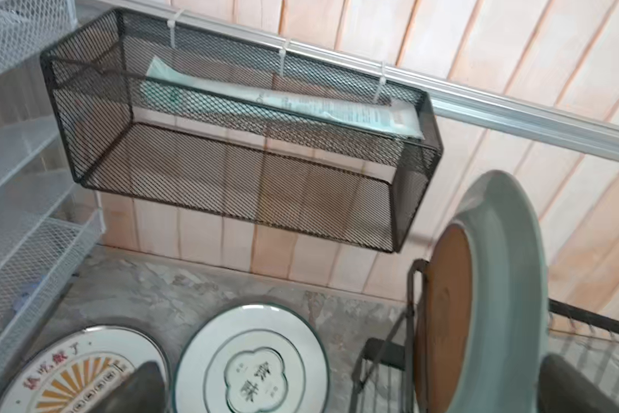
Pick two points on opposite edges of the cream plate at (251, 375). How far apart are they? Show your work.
True size ≈ 20.0 cm
Edges: (174, 387), (327, 387)
Apparent size = 327 − 174 = 153 px
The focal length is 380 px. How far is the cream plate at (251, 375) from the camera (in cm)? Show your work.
Distance from the camera = focal length × true size / apparent size = 380 × 20.0 / 153 = 49.7 cm
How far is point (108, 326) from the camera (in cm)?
50.3
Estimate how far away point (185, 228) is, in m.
0.602
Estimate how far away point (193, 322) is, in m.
0.549
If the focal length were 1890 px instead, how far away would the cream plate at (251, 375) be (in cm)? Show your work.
Distance from the camera = focal length × true size / apparent size = 1890 × 20.0 / 153 = 247.1 cm
